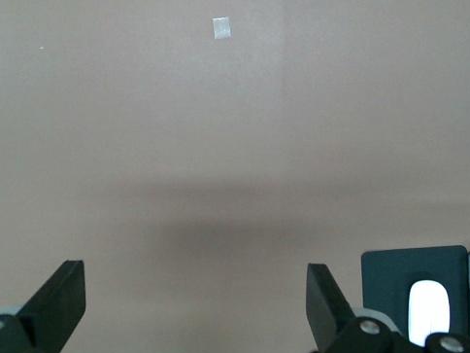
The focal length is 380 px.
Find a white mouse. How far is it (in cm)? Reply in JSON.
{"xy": [429, 306], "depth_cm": 57.0}
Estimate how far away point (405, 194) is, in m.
0.572
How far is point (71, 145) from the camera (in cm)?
58.8
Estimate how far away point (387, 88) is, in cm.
55.9
